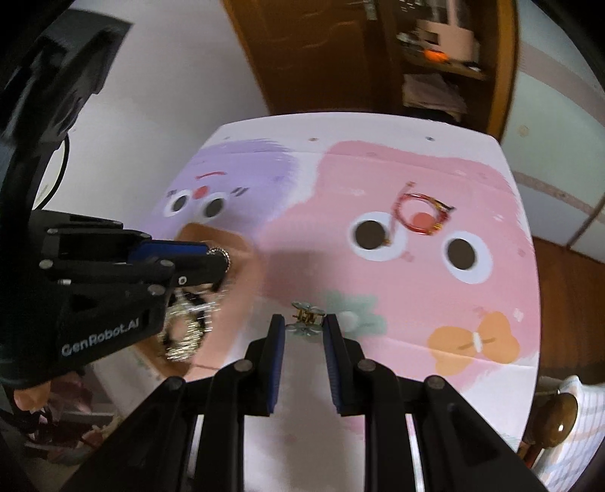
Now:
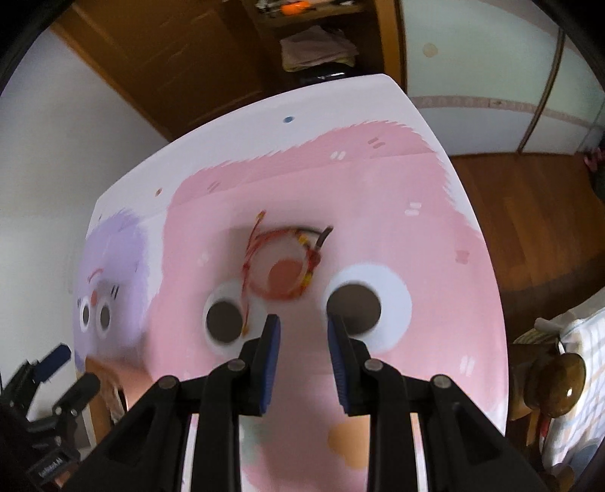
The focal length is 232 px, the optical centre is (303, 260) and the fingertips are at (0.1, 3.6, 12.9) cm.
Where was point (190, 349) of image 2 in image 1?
[328, 244]
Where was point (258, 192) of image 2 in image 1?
[407, 170]
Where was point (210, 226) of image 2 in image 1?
[367, 175]
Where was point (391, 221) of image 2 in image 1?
[486, 219]
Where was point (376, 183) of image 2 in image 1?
[480, 196]
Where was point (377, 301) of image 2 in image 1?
[475, 256]
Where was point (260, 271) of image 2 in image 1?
[407, 213]
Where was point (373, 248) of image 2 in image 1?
[475, 227]
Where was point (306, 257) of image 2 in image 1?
[439, 216]
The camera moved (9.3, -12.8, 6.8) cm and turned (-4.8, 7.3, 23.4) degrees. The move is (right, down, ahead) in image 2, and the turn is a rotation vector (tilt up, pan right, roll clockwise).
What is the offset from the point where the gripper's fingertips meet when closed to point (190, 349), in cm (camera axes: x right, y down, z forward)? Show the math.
Match in image 1: (328, 244)
Lens distortion: too large to triangulate
Estimated depth ≈ 19.6 cm
Right of the camera ≈ -11.1 cm
Down from the camera ≈ 8.7 cm
From the fingertips = (right, down, depth) − fingertips = (-11.1, 8.7, 19.6) − (0.1, 3.6, 12.9) = (-11.2, 5.1, 6.7) cm
Between the fingers? no
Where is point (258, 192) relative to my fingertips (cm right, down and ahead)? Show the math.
Match in image 1: (407, 170)
Lens distortion: too large to triangulate
Estimated depth ≈ 22.8 cm
Right of the camera ≈ -4.6 cm
Down from the camera ≈ -7.1 cm
From the fingertips = (right, down, depth) − fingertips = (-4.6, -7.1, 22.8) − (0.1, 3.6, 12.9) = (-4.7, -10.7, 9.9) cm
Between the fingers? no
